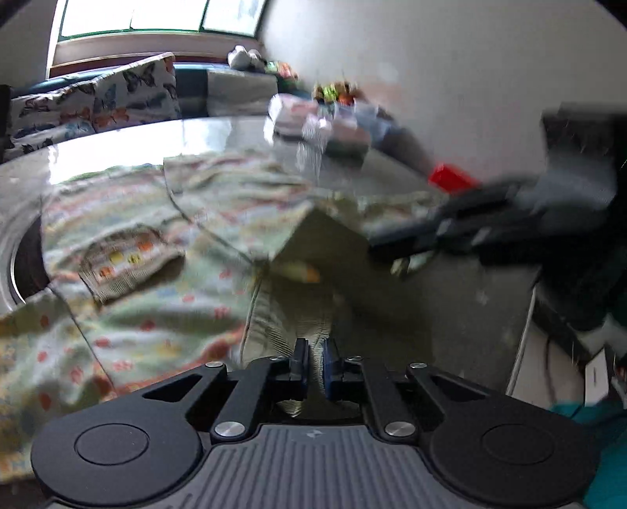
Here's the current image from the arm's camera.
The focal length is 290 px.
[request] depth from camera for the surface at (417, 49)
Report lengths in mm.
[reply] 1401 millimeters
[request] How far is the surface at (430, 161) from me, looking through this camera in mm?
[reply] 1696 millimeters
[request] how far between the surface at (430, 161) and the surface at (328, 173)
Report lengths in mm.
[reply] 1555 millimeters
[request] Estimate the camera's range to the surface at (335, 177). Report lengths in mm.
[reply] 440 millimeters
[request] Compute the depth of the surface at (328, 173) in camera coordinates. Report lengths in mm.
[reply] 448 millimeters
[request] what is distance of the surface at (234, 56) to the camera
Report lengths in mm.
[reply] 1705 millimeters
